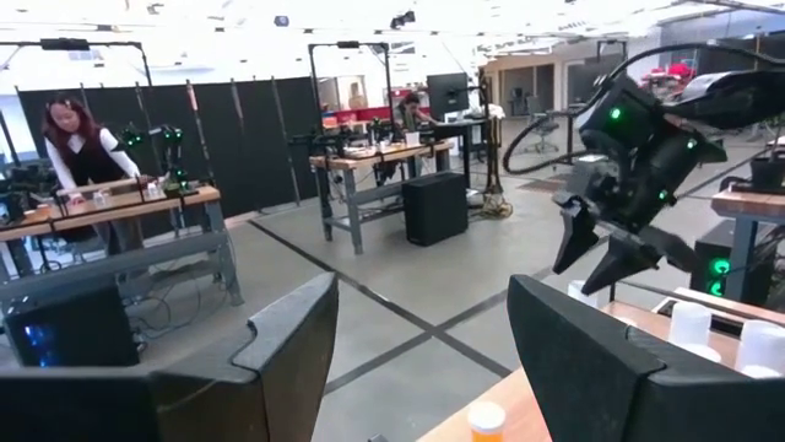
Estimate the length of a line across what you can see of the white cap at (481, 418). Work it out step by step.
Real size: about 2.6 cm
Edges: (469, 418), (504, 418)
Size in the image = 504 - 469 = 35 px
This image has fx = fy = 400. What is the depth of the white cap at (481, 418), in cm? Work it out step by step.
Depth = focal length * real size / size in the image = 400 * 2.6 / 35 = 29.7 cm
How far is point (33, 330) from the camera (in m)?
2.052
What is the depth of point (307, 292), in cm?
9.0
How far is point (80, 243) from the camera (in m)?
2.519
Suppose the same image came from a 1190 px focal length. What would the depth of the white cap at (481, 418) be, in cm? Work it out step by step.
Depth = focal length * real size / size in the image = 1190 * 2.6 / 35 = 88.4 cm
